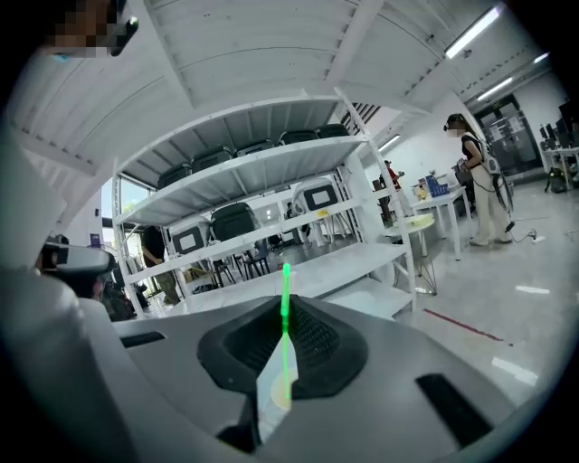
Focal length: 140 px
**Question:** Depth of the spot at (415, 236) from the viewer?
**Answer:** Roughly 63.3 in

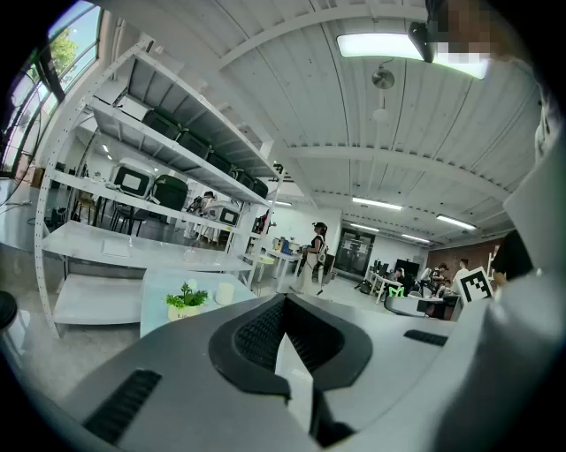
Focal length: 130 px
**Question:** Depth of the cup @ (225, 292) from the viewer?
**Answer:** Roughly 23.8 in

